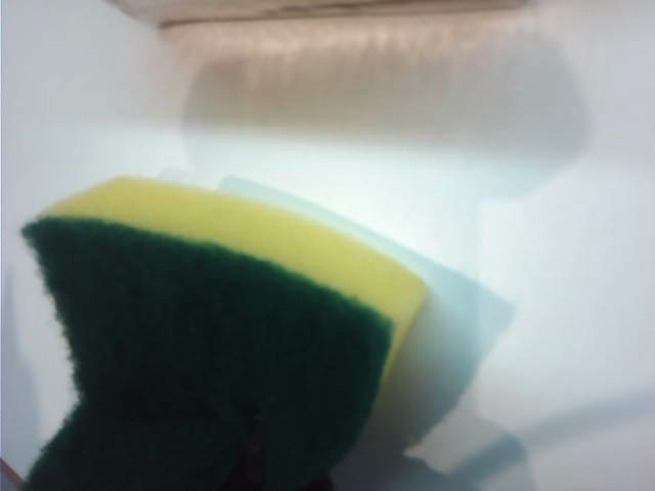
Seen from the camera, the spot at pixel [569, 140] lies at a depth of 7.0 cm.
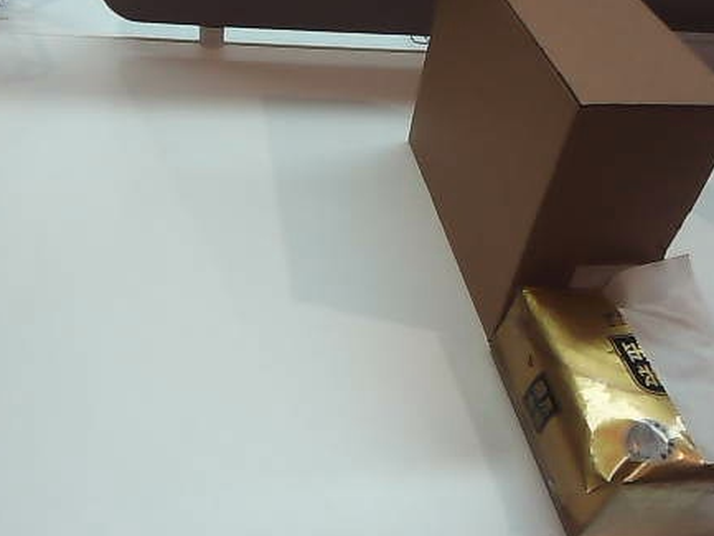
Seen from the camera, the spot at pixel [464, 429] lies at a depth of 43.4 cm.
